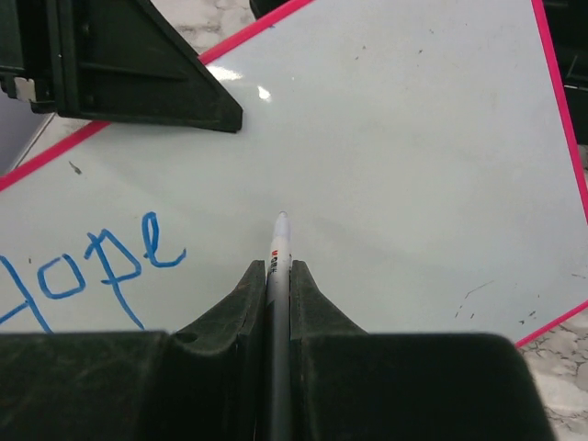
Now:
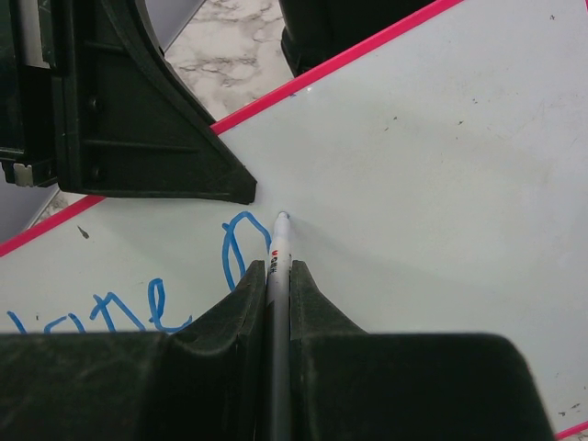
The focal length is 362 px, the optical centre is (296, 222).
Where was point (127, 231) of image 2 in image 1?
[119, 166]
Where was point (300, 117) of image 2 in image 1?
[281, 49]
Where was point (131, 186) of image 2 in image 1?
[125, 113]
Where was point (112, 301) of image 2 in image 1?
[106, 238]
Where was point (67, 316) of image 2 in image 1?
[61, 257]
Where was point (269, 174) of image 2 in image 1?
[255, 105]
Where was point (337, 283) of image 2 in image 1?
[322, 210]
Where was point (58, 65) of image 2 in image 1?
moved
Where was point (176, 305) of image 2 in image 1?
[170, 239]
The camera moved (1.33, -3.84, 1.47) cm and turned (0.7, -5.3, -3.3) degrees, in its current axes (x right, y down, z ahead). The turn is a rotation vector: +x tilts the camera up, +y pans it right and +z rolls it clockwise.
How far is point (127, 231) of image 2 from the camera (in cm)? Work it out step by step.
Same point in image 1: (119, 166)
Lens distortion: small
Corrected for the turn = (119, 166) rotated by (-0.7, 5.3, 3.3) degrees = (162, 164)
Disparity in y = 164 - 231 = -67 px
Pixels from centre = 164 - 222 = -58 px
Depth = (focal length * move down - pixels from centre * move ahead) / disparity = (362 * (-3.84) - (-58) * 1.47) / (-67) = (-1390.08 - (-85.26)) / (-67) = -1304.82 / (-67) = 19.5 cm
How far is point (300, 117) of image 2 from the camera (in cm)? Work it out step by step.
Same point in image 1: (281, 49)
Lens distortion: small
Corrected for the turn = (281, 49) rotated by (-0.7, 5.3, 3.3) degrees = (324, 55)
Disparity in y = 55 - 117 = -62 px
Pixels from centre = 55 - 222 = -167 px
Depth = (focal length * move down - pixels from centre * move ahead) / disparity = (362 * (-3.84) - (-167) * 1.47) / (-62) = (-1390.08 - (-245.49)) / (-62) = -1144.59 / (-62) = 18.5 cm
